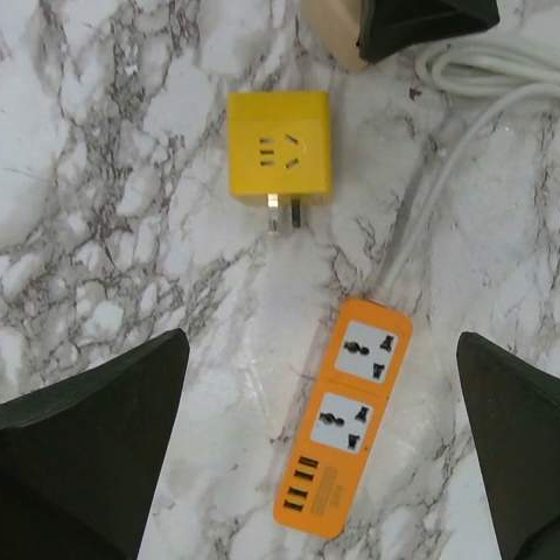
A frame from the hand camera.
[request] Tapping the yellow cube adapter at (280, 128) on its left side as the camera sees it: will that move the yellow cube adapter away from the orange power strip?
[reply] No.
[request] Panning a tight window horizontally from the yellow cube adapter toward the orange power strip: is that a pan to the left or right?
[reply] Right.
